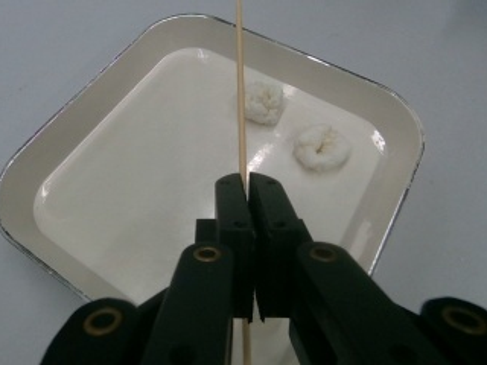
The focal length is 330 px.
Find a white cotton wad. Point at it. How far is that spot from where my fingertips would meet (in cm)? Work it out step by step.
Where the fingertips would meet: pixel (238, 204), depth ≈ 11.4 cm
White cotton wad: pixel (323, 148), depth ≈ 15.3 cm
Forward = object depth − fingertip depth = 15.3 − 11.4 = 3.9 cm
Right of the fingertips ≈ 4.3 cm
Down from the fingertips ≈ -2.3 cm
Total distance = √(forward² + right² + down²) = √(3.9² + 4.3² + (-2.3)²) = 6.2 cm
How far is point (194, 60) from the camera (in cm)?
19.1
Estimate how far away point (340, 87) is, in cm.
16.7
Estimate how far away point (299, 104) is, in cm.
17.5
